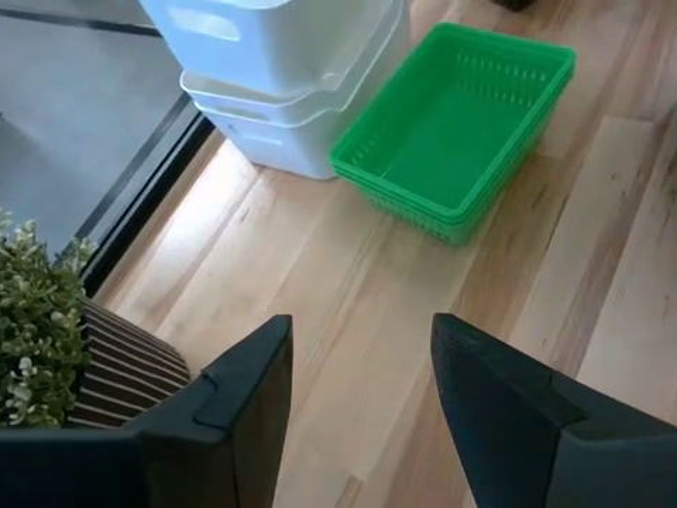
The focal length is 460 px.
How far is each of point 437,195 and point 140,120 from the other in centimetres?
220.7

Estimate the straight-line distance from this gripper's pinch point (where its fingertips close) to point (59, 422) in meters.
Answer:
0.211

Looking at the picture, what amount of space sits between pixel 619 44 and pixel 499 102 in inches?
4.69

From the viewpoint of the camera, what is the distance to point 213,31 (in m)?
0.315

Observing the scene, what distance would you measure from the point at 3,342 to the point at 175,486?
0.772 feet

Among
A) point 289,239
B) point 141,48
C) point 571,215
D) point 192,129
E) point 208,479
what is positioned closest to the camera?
point 208,479

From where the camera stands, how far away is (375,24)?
389 millimetres

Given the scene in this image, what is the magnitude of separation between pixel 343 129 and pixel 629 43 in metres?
0.260

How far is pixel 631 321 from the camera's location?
296mm

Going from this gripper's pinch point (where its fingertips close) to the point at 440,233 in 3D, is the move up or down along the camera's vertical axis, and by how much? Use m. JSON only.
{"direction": "up", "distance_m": 0.035}

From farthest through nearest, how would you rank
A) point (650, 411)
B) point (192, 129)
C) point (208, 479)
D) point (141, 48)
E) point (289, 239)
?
point (141, 48) > point (192, 129) > point (289, 239) > point (650, 411) > point (208, 479)

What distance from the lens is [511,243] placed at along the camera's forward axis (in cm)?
34.6

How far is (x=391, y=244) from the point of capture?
0.377 meters

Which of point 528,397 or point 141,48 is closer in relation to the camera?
point 528,397

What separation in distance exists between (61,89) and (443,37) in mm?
2909

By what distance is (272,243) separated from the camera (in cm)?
41.4

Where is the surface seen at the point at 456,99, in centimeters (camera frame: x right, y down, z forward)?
(10.5, -13.8, 41.2)

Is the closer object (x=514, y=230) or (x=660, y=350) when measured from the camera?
(x=660, y=350)

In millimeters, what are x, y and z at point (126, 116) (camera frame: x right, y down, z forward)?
(-1070, -692, 2265)

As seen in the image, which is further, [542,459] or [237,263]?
[237,263]

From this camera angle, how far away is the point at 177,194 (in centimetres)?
48.7

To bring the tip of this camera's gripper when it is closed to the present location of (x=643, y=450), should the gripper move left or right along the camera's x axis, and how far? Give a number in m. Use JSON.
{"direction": "right", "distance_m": 0.024}

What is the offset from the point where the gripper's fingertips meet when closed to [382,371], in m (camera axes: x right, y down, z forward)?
(0.024, 0.065, 0.219)

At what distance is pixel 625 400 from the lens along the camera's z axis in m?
0.276

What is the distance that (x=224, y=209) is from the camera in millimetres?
453

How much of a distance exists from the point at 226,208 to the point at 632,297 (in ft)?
1.145

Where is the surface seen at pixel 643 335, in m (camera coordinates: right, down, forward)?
(0.192, 0.051, 0.290)
